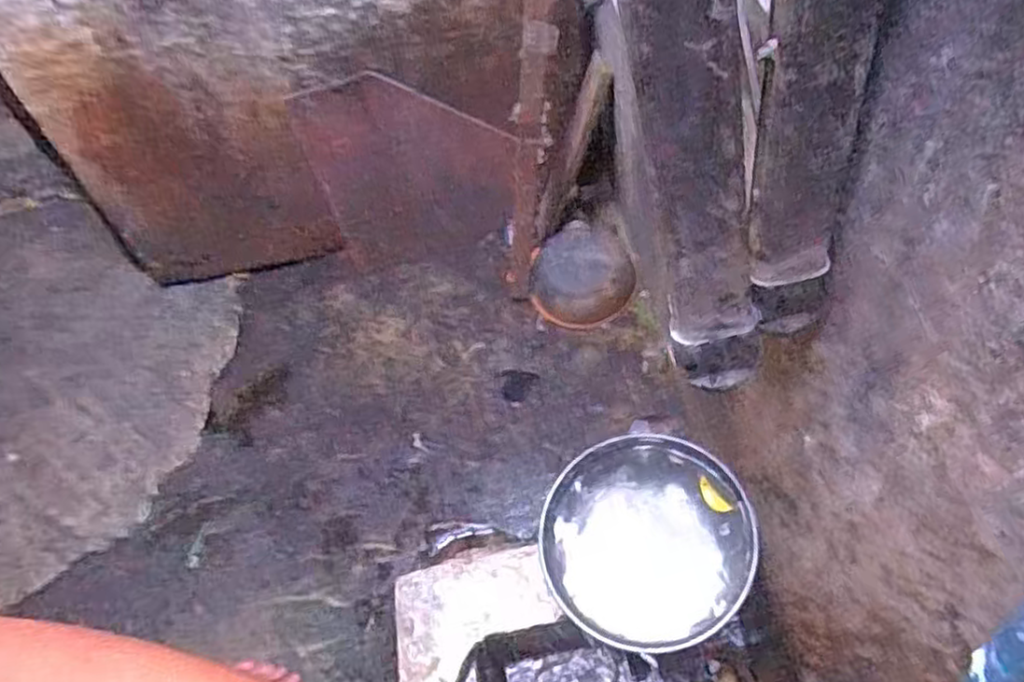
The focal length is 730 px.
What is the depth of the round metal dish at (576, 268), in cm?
125.6
